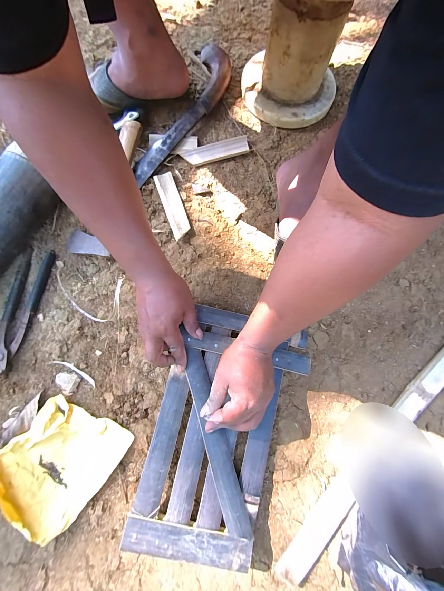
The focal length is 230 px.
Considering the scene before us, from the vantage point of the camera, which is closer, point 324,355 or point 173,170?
point 324,355

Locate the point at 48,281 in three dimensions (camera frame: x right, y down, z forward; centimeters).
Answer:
(-31.2, -2.5, 41.4)

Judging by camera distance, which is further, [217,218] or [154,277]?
[217,218]

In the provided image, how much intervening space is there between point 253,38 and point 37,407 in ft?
2.885

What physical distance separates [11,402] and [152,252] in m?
0.346

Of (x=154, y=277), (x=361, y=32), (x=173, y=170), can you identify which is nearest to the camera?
(x=154, y=277)

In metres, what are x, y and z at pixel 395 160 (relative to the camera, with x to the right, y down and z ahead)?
(0.101, -0.079, 0.134)

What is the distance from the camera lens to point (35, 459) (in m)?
0.366

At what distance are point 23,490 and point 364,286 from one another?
21.41 inches

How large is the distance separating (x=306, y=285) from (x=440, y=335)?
383 mm

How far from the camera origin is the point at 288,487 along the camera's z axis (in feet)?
1.177

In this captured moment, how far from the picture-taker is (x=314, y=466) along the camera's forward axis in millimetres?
371

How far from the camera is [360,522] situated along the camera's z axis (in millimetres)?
267

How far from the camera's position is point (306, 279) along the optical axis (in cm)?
21.7

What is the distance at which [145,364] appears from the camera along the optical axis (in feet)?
1.291

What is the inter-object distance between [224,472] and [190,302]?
0.825 ft

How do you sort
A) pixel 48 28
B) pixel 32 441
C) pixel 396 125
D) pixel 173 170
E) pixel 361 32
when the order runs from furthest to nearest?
pixel 361 32, pixel 173 170, pixel 32 441, pixel 48 28, pixel 396 125

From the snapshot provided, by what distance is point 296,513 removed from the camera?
13.82 inches

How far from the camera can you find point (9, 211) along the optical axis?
1.205 feet

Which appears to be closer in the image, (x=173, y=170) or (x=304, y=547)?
(x=304, y=547)

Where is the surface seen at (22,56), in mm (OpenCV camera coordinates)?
(-161, -192, 185)

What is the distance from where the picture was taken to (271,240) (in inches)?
17.90

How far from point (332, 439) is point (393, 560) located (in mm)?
160
